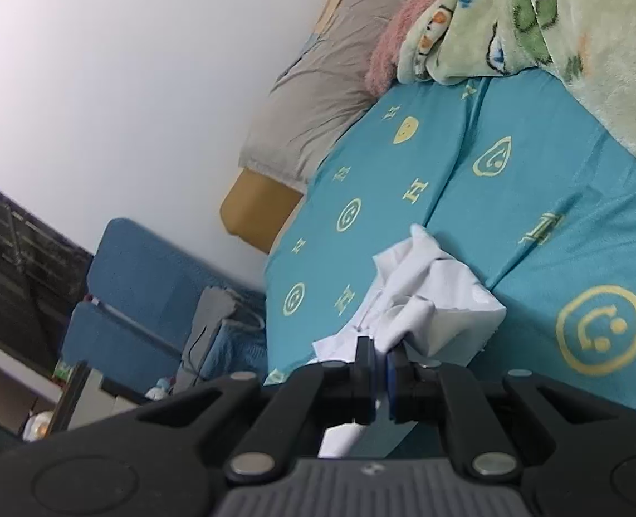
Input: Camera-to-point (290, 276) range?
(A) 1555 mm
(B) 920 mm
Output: B
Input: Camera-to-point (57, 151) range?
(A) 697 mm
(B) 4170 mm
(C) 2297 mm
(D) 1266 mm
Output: D
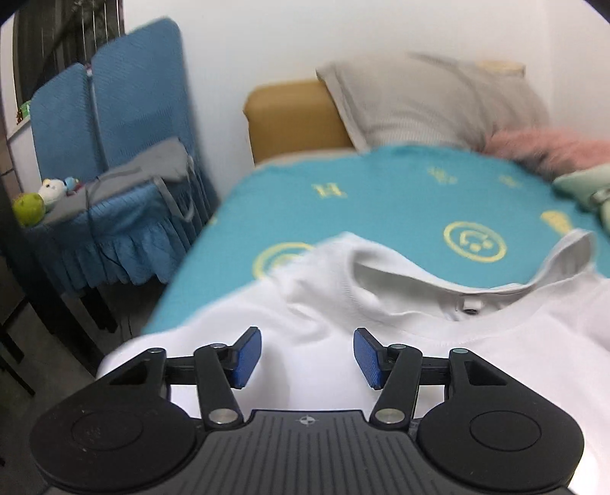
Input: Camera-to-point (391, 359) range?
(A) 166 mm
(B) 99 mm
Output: B
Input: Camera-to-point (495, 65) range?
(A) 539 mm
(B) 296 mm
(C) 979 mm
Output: A
